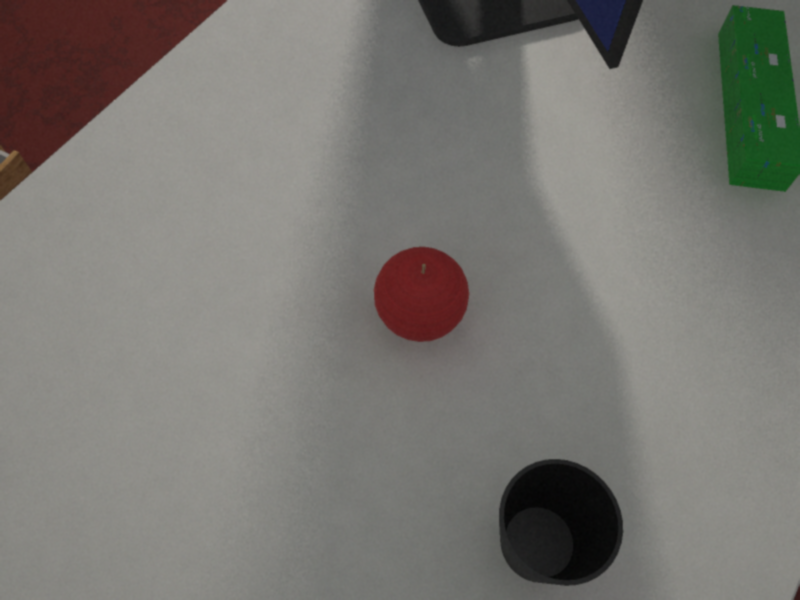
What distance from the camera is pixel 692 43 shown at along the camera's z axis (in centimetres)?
76.4

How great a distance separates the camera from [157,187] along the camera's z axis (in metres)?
0.670

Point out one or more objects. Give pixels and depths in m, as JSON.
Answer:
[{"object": "cup", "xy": [559, 523], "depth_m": 0.536}]

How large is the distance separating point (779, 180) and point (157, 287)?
54.5 centimetres

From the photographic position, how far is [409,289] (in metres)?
0.552

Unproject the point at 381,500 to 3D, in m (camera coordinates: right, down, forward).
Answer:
(-0.013, 0.145, 0.546)

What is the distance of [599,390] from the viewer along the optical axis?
588 mm

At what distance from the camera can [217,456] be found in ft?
1.832

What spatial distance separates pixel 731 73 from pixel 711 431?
0.352 m

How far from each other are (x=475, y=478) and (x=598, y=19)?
1.224ft

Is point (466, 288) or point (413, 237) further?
point (413, 237)

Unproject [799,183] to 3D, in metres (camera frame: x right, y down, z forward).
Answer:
(0.362, -0.106, 0.684)

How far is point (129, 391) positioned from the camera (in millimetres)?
581

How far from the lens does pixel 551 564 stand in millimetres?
523

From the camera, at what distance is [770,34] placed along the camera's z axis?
2.359 feet

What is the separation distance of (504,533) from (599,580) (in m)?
0.110

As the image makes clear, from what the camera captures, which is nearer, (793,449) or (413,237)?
(793,449)

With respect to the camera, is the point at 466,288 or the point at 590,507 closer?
the point at 590,507
